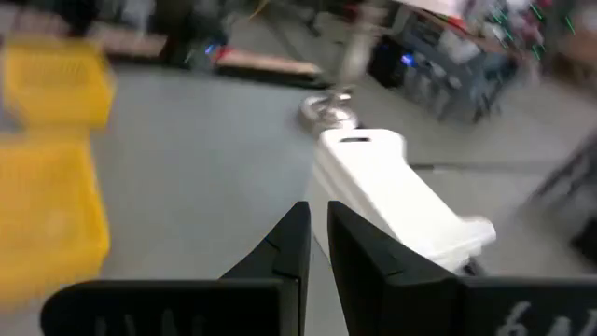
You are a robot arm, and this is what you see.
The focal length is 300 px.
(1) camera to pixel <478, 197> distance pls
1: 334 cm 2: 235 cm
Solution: 2
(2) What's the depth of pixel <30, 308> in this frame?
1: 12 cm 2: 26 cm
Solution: 2
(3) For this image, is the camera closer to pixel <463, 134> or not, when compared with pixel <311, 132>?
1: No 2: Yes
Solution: 1
